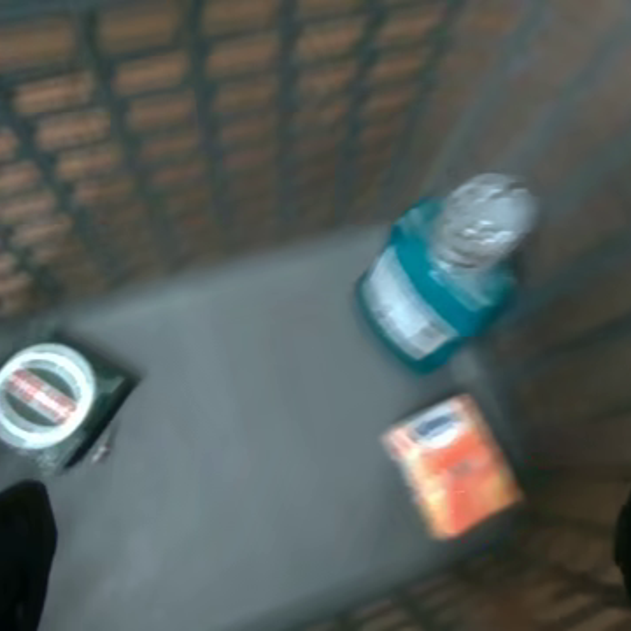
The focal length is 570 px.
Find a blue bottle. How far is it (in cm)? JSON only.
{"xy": [437, 283], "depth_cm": 27.2}
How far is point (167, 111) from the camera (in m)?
0.238
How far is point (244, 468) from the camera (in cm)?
35.6
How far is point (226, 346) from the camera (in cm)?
37.6
